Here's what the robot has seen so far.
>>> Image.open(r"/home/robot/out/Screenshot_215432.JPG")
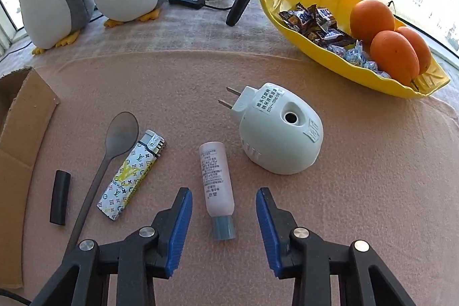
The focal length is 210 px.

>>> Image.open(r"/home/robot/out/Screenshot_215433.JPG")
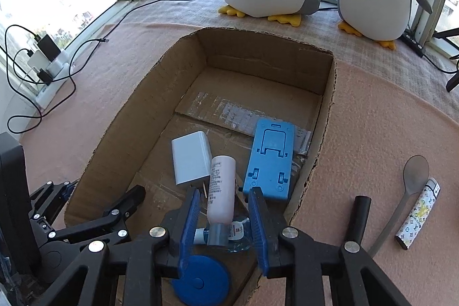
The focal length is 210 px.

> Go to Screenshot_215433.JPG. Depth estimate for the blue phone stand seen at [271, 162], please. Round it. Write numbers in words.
Seventeen centimetres
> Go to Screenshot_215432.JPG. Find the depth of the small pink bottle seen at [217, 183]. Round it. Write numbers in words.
Fourteen centimetres
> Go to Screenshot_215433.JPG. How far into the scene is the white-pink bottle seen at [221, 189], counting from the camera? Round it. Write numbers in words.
Fifteen centimetres
